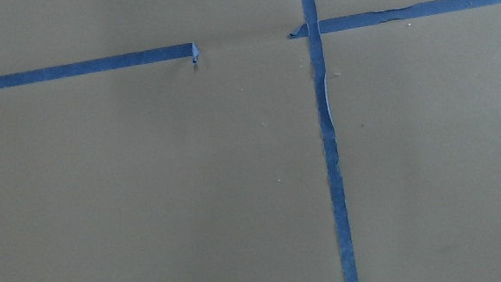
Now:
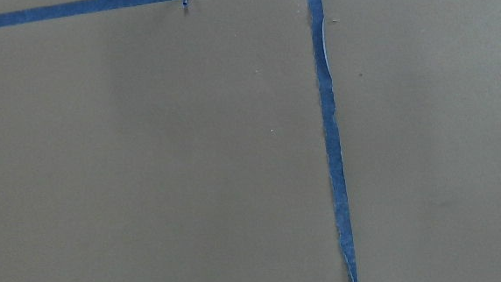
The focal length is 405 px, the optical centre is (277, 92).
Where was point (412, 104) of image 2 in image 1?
[412, 153]
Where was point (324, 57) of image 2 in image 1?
[327, 109]
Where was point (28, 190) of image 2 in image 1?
[47, 241]
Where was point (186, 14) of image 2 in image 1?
[195, 71]
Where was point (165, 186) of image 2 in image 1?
[179, 235]
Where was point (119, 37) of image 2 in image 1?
[132, 93]
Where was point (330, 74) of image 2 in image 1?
[333, 126]
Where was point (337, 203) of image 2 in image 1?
[343, 249]
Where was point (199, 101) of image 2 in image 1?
[209, 153]
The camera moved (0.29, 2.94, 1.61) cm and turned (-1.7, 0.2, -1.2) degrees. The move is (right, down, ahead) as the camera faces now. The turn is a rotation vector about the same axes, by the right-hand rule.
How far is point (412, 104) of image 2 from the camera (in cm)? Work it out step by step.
In image 1: (412, 153)
Lens distortion: small
With the camera's turn undone = (412, 153) rotated by (1.7, -0.2, 1.2) degrees = (409, 143)
Shift in y = 143 - 104 = 39 px
Pixels from centre = 143 - 92 = 51 px
Depth = (focal length × move down - pixels from centre × move ahead) / shift = (405 × 2.94 - 51 × 1.61) / 39 = (1190.7 - 82.11) / 39 = 1108.59 / 39 = 28.4 cm
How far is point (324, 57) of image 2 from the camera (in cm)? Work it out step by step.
In image 1: (327, 109)
Lens distortion: small
With the camera's turn undone = (327, 109) rotated by (1.7, -0.2, 1.2) degrees = (325, 98)
Shift in y = 98 - 57 = 41 px
Pixels from centre = 98 - 92 = 6 px
Depth = (focal length × move down - pixels from centre × move ahead) / shift = (405 × 2.94 - 6 × 1.61) / 41 = (1190.7 - 9.66) / 41 = 1181.04 / 41 = 28.8 cm
